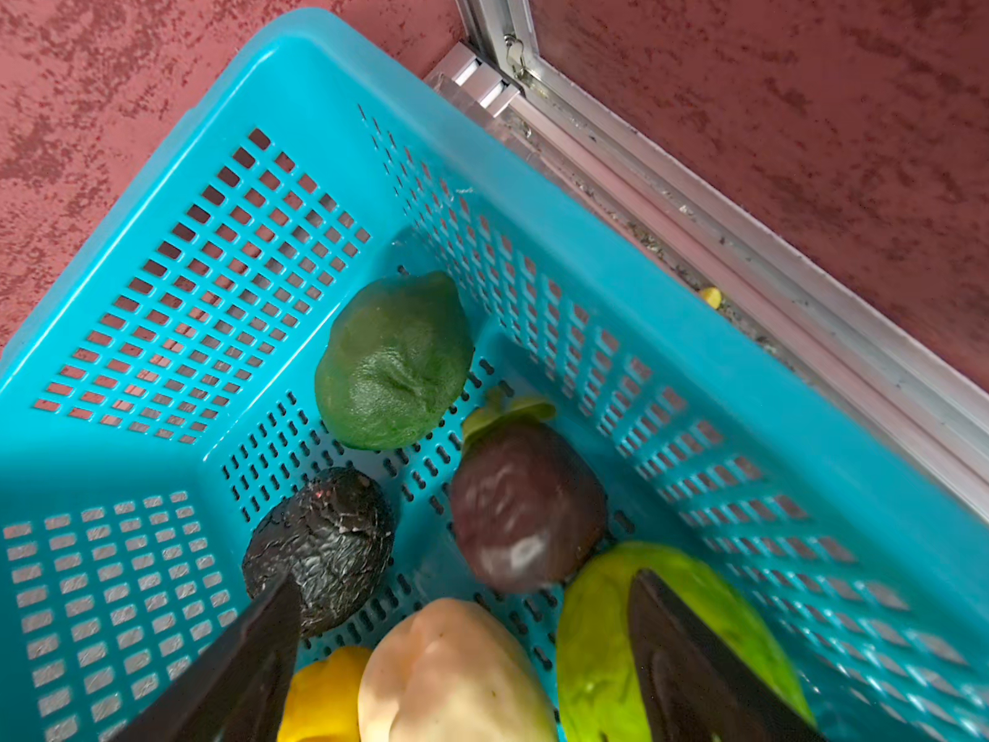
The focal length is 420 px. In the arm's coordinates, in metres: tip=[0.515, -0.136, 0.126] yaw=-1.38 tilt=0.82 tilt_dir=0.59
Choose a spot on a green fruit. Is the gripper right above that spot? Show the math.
Green fruit: at (393, 366)
Going straight down, the gripper lands at: (514, 560)
Error right in the image ≈ -0.045 m
Error up in the image ≈ 0.067 m
Image right, in the arm's axes = (cos(yaw), sin(yaw)) = (cos(-1.38), sin(-1.38)) = (0.190, -0.982)
Image up, in the arm's axes = (-sin(yaw), cos(yaw)) = (0.982, 0.190)
Move = error right · image right + error up · image up = -0.045 · (0.190, -0.982) + 0.067 · (0.982, 0.190) = (0.057, 0.057) m
New position = tip + move = (0.515, -0.136) + (0.057, 0.057) = (0.572, -0.079) m
Distance to move = √(0.057² + 0.057²) = 0.081 m
Lined up (within 0.02 m)? 0.081 ≥ 0.02, so no
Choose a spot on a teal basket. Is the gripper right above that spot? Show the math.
Teal basket: at (138, 431)
Going straight down, the gripper lands at: (514, 560)
Error right in the image ≈ -0.213 m
Error up in the image ≈ 0.051 m
Image right, in the arm's axes = (cos(yaw), sin(yaw)) = (cos(-1.38), sin(-1.38)) = (0.190, -0.982)
Image up, in the arm's axes = (-sin(yaw), cos(yaw)) = (0.982, 0.190)
Move = error right · image right + error up · image up = -0.213 · (0.190, -0.982) + 0.051 · (0.982, 0.190) = (0.010, 0.219) m
New position = tip + move = (0.515, -0.136) + (0.010, 0.219) = (0.525, 0.083) m
Distance to move = √(0.010² + 0.219²) = 0.219 m
Lined up (within 0.02 m)? 0.219 ≥ 0.02, so no
